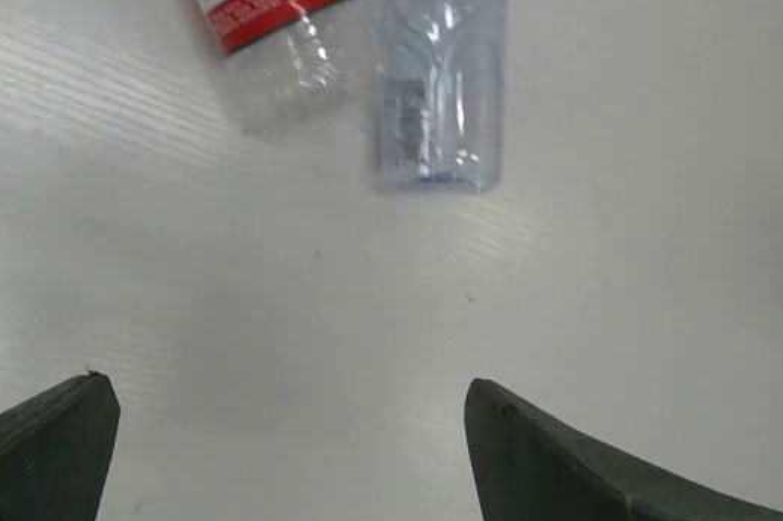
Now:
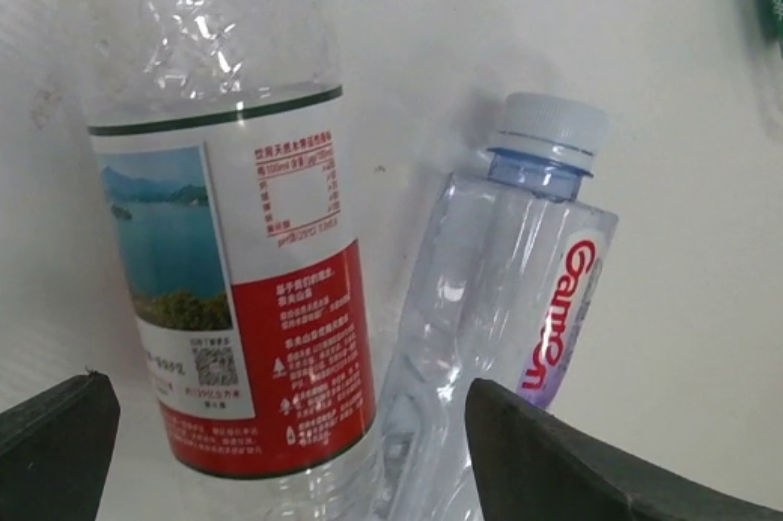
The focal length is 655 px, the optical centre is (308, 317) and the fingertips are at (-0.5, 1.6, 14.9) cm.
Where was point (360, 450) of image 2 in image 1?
[358, 12]
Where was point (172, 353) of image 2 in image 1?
out of view
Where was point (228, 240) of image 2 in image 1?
out of view
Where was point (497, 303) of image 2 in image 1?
out of view
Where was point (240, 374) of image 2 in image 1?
out of view
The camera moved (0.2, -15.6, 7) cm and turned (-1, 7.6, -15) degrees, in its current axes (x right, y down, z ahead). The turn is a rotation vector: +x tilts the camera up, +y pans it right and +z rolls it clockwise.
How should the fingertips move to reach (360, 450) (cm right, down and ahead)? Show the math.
In image 1: (358, 12)
Lens distortion: small
With the camera's turn undone = (358, 12) rotated by (1, -7.6, 15) degrees = (351, 13)
Shift in y = 13 - 450 = -437 px
Pixels from centre = 13 - 317 = -304 px
Depth = (focal length · move down - pixels from centre · move ahead) / shift = (655 · (-15.6) - (-304) · 7) / (-437) = (-10218 - (-2128)) / (-437) = -8090 / (-437) = 18.5 cm
Right of the camera = (x - centre x) · depth / focal length = (360 - 308) · 18.5 / 655 = 1.5 cm
Down from the camera = (y - centre y) · depth / focal length = (450 - 317) · 18.5 / 655 = 3.8 cm
Offset = (right, down, depth) - fingertips = (1.5, 3.8, 18.5) - (-0.5, 1.6, 14.9) = (2.0, 2.2, 3.6) cm
Would closing now pinch that exact spot? no
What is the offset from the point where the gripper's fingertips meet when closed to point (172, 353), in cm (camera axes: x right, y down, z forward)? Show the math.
In image 1: out of view, so can't triangulate
Depth by eye ≈ 16.0 cm
Right of the camera = (x - centre x) · depth / focal length = (172 - 308) · 16.0 / 655 = -3.3 cm
Down from the camera = (y - centre y) · depth / focal length = (353 - 317) · 16.0 / 655 = 0.9 cm
Offset = (right, down, depth) - fingertips = (-3.3, 0.9, 16.0) - (-0.5, 1.6, 14.9) = (-2.8, -0.7, 1.1) cm
Would closing now pinch that exact spot? maybe
